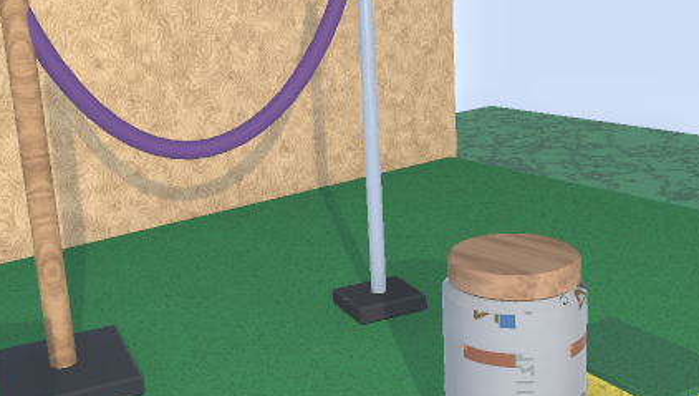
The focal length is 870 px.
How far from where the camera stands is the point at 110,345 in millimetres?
656

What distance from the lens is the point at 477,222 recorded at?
3.105ft

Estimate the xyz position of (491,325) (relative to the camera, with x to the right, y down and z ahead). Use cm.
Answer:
(7.5, 6.7, 46.4)

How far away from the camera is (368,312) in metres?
0.701

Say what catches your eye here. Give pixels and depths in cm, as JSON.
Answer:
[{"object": "sponge", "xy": [655, 388], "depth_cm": 50.7}, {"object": "jar", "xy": [515, 355], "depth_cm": 46.4}]

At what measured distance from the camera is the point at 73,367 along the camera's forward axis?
2.048 feet

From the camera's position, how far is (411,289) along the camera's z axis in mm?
732

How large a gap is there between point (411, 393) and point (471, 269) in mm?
156

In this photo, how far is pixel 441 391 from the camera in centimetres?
59.2

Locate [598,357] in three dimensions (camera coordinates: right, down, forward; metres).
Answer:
(0.156, 0.099, 0.549)

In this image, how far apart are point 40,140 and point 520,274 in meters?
0.330

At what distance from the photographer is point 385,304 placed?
70.7cm

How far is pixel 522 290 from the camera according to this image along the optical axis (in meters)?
0.457
